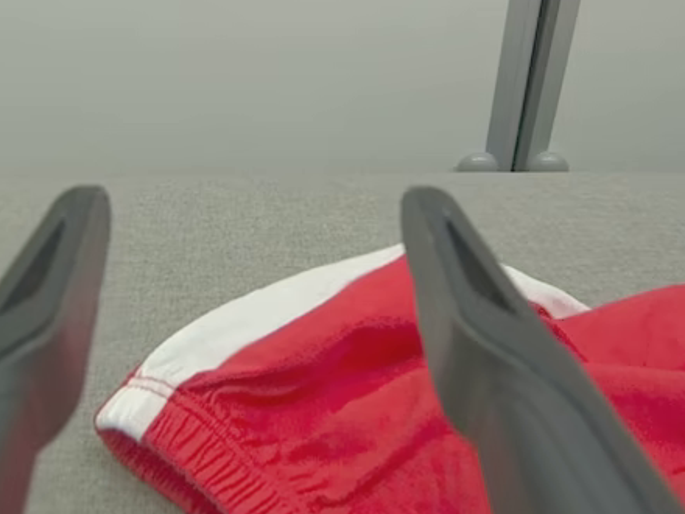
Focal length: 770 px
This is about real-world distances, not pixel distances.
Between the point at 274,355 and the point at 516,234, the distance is 19.9 centimeters.
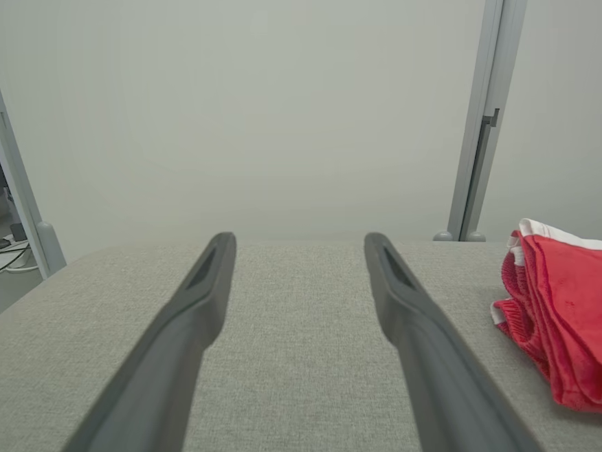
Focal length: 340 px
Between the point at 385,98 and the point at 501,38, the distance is 22.4 centimeters.
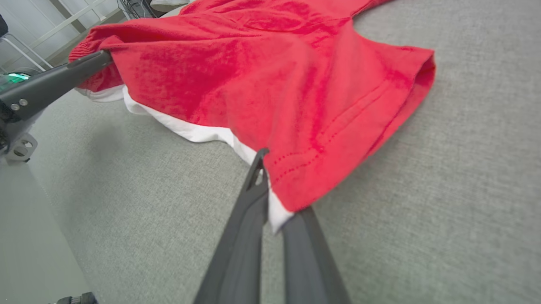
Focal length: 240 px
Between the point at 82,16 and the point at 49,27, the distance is 36.0 centimeters.
